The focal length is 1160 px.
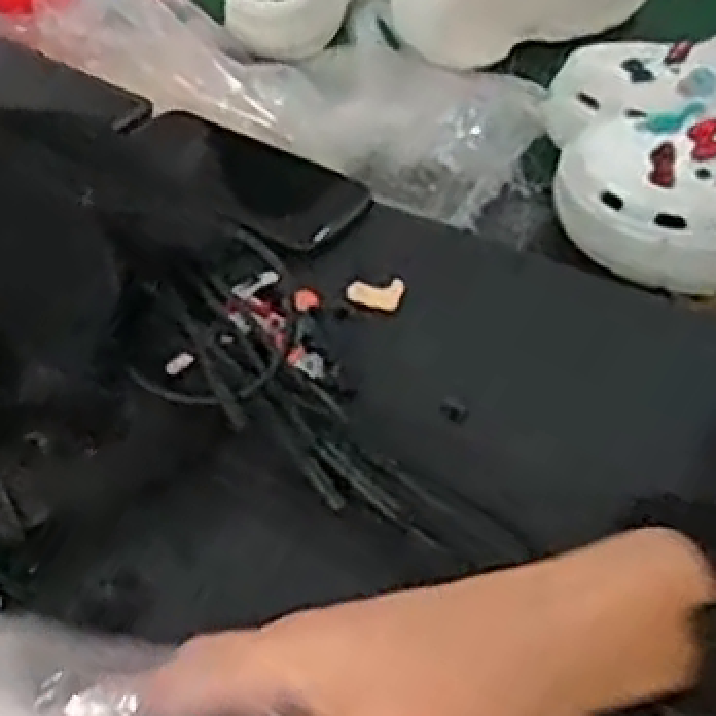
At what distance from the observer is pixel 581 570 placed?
33.3 cm

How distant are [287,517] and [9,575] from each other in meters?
0.124

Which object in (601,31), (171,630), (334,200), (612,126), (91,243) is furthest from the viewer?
(601,31)

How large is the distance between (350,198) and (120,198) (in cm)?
15.1

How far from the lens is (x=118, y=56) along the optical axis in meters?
0.786

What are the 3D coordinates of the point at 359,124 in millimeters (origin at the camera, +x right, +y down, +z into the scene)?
(1, -174, 868)

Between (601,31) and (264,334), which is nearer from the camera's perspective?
(264,334)

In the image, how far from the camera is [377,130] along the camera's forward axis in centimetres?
86.5

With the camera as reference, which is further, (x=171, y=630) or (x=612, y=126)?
(x=612, y=126)

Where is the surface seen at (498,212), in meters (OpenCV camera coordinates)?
(0.100, -0.106, 0.860)

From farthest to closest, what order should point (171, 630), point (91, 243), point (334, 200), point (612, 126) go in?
1. point (612, 126)
2. point (334, 200)
3. point (91, 243)
4. point (171, 630)

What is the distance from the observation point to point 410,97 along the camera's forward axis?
92.0cm

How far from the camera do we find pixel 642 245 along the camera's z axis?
31.67 inches

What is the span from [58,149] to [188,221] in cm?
8.5

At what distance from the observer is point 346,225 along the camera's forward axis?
661 mm

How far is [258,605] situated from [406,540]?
70 millimetres

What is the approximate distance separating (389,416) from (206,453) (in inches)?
3.71

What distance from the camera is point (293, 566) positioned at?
1.723 ft

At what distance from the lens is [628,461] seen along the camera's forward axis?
59.0 cm

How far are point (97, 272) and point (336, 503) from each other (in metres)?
0.166

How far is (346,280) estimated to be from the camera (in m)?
0.645

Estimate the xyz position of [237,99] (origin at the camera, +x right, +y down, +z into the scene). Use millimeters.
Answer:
(-81, -176, 781)

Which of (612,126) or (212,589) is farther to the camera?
(612,126)
